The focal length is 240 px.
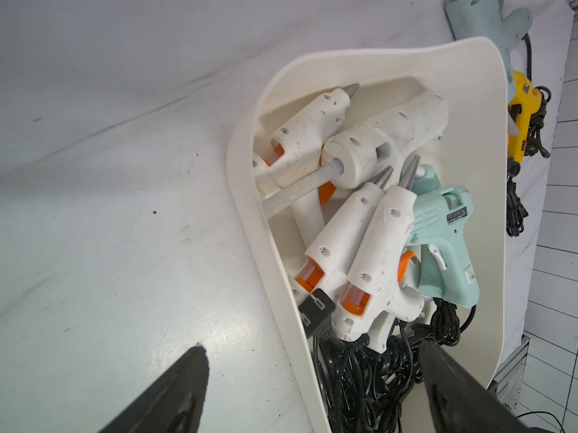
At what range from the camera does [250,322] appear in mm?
208

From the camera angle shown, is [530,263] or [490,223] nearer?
[490,223]

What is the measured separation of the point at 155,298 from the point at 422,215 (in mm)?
208

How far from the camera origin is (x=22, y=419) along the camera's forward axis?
14.9 centimetres

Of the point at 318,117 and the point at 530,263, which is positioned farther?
the point at 530,263

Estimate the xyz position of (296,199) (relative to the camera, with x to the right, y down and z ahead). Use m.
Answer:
(0.006, -0.011, 0.165)

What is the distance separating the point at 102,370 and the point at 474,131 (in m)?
0.356

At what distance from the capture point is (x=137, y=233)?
16.0 cm

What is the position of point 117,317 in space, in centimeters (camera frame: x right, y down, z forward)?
(-10.8, 6.0, 16.2)

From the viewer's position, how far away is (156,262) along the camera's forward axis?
0.550 feet

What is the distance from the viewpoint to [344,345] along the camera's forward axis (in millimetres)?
213

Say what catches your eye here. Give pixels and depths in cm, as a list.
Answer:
- mint-green glue gun (444, 240): 20.6 cm

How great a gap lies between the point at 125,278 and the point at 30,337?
0.050 m

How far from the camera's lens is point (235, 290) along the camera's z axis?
0.197 m

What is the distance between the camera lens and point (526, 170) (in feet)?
1.479

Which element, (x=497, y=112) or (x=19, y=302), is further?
(x=497, y=112)

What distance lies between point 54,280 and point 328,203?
0.179 meters

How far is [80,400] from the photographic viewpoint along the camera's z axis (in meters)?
0.160
